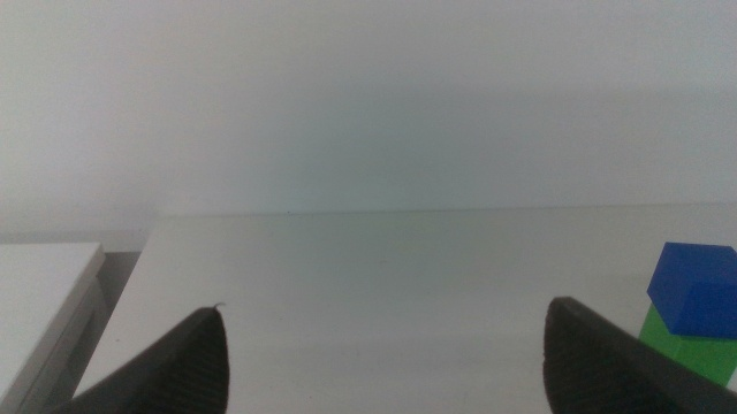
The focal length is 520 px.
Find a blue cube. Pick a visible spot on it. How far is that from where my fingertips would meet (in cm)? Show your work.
Where the fingertips would meet: pixel (385, 343), depth ~ 11.9 cm
Blue cube: pixel (692, 291), depth ~ 36.8 cm
Ahead = object depth - fingertip depth = 36.8 - 11.9 = 24.9 cm
Right of the fingertips ~ 22.4 cm
Down from the fingertips ~ 2.8 cm
Total distance = sqrt(ahead**2 + right**2 + down**2) = sqrt(24.9**2 + 22.4**2 + 2.8**2) = 33.6 cm
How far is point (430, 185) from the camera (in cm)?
70.6
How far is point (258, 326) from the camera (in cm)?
51.7
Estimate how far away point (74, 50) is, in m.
0.576
